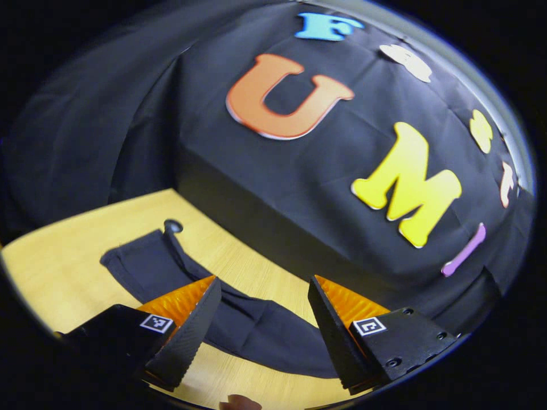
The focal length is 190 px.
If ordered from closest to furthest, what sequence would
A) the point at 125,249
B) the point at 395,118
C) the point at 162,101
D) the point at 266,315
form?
the point at 125,249 < the point at 266,315 < the point at 395,118 < the point at 162,101

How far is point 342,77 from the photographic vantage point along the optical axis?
38.7 centimetres

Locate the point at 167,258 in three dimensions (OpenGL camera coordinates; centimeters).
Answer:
(-22.3, -12.8, -32.3)

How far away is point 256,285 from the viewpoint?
0.431 m

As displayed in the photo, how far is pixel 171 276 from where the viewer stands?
0.958 feet

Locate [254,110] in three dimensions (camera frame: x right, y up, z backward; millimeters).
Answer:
(-50, 300, -443)

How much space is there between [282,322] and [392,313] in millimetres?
347

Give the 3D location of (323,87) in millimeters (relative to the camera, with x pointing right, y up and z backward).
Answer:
(144, 379, -402)

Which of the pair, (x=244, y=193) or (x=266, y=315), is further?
(x=244, y=193)

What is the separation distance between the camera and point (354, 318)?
74mm

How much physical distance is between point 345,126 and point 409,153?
0.695 ft

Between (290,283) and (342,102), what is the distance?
62.4 cm

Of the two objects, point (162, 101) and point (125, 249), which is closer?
point (125, 249)

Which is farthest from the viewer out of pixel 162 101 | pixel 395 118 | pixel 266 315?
pixel 162 101

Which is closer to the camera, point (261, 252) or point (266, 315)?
point (266, 315)

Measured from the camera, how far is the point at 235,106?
447 mm

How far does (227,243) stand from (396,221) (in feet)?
1.672

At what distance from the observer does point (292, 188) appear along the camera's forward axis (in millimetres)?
469

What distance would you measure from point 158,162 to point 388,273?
920 millimetres

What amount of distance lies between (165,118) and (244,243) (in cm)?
56.0

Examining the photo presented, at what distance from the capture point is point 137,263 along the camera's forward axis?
26.2cm

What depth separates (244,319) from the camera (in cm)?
29.9

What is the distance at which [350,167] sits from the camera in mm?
439
